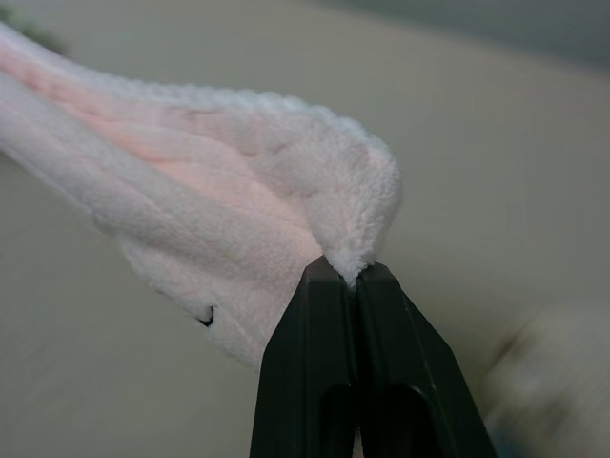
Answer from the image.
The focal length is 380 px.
[request] From the camera, how far is the towel near [239, 200] in m?
[reply] 0.116
[request] What's the camera depth reading for the surface at [220, 252] in m?
[reply] 0.108
[request] Which is closest to the camera between the surface at [375, 264] and the surface at [225, 202]?
[reply] surface at [375, 264]
[request] How far is it from the towel near [239, 200] over to the surface at [235, 349] in m?
[reply] 0.044
[request] From this vantage point, how far off is the surface at [235, 349] in m?
[reply] 0.103
[request] Depth estimate for the surface at [298, 123], please. (Unit: m)
[reply] 0.109
[request] How far is the surface at [252, 129] from me, looking through this camera in m?
[reply] 0.118
[request] How far away does the surface at [251, 269] sit from the point where this was shot in m?
[reply] 0.106
